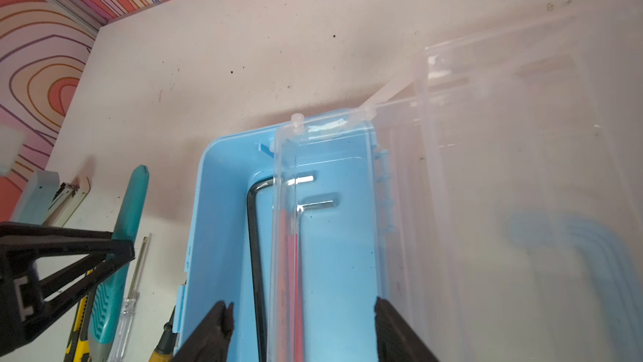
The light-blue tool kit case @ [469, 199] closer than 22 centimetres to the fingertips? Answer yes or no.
yes

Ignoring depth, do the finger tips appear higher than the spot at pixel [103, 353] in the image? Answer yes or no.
yes

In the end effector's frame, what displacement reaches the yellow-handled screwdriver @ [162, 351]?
left 13.8 centimetres, down 18.4 centimetres and forward 9.2 centimetres

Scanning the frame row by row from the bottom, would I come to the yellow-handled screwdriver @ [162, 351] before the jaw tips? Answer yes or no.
yes

